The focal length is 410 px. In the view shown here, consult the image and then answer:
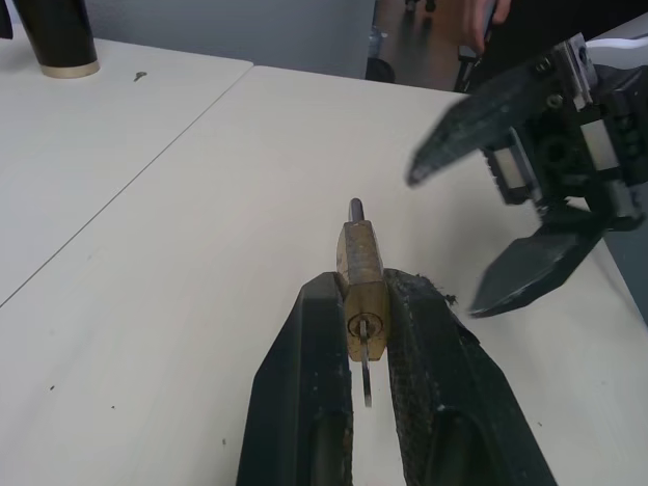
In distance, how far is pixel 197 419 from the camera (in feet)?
0.642

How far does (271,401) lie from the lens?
0.063 meters

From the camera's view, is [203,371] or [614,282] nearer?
[203,371]

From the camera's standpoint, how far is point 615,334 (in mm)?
254

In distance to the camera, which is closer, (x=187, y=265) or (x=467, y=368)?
(x=467, y=368)

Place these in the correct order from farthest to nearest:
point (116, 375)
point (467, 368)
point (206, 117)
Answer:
point (206, 117), point (116, 375), point (467, 368)

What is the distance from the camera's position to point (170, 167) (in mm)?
366

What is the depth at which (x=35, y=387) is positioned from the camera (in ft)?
0.656

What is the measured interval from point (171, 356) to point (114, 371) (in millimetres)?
28

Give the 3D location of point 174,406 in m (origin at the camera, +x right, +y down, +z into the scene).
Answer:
(-0.073, 0.080, 0.199)

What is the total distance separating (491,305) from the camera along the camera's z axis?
14.5 cm

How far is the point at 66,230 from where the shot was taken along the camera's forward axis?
293 millimetres

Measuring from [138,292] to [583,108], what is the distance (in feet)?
0.809

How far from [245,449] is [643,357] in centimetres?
27.7

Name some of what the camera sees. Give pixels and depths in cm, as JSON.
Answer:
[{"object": "key", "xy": [365, 362], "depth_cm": 9.5}, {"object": "brass padlock", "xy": [362, 293], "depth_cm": 9.0}]

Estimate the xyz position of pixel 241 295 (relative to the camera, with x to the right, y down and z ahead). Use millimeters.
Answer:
(-51, 33, 256)

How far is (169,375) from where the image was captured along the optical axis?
211 millimetres

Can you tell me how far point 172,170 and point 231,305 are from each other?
171mm
